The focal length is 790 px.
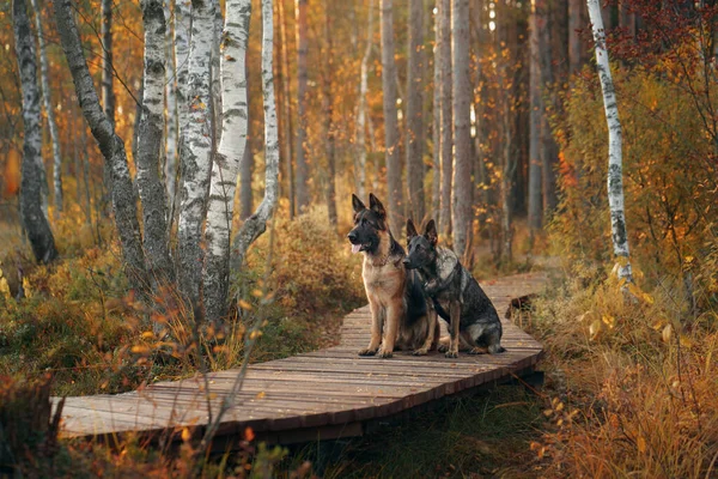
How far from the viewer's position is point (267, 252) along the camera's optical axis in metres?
10.8

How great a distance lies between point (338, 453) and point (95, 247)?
346 inches

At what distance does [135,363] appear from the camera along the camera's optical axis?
6.92 m

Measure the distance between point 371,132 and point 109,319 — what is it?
2485 centimetres

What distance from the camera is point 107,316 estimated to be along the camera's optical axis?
8500 millimetres

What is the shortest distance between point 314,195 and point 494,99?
11.0 metres

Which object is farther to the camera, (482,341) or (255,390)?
(482,341)

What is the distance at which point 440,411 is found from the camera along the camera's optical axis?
7.05m

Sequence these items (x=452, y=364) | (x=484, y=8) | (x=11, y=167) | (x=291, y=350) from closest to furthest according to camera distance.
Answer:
(x=452, y=364)
(x=291, y=350)
(x=11, y=167)
(x=484, y=8)

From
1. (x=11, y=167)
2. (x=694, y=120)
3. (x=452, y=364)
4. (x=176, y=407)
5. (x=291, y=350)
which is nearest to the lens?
(x=176, y=407)

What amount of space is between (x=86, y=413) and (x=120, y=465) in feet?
3.84

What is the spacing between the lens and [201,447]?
414 centimetres

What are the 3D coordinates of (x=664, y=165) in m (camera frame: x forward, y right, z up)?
(10.95, 4.22, 1.02)

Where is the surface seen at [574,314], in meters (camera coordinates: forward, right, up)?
(9.39, 2.56, -0.89)

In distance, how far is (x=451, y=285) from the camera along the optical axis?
7098mm

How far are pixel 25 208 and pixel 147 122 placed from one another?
6113 mm

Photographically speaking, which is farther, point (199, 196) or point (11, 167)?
point (11, 167)

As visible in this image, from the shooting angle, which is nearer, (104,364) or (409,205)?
(104,364)

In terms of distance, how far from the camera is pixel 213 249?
7.61 m

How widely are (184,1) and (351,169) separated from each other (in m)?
22.3

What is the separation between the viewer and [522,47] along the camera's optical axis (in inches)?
898

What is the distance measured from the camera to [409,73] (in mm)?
18891

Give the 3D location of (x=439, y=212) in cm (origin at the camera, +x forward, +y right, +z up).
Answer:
(1717, 175, 58)
